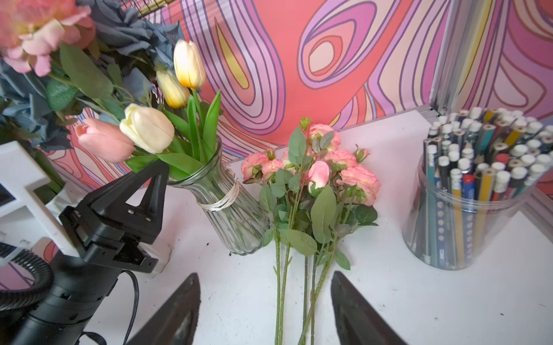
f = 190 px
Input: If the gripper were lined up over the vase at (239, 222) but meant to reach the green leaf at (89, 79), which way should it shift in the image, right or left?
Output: left
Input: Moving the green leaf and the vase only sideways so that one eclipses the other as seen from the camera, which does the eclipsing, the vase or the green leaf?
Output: the green leaf
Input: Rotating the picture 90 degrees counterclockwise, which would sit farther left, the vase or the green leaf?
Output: the green leaf
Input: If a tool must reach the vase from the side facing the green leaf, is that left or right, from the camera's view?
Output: left
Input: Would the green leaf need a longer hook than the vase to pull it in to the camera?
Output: no
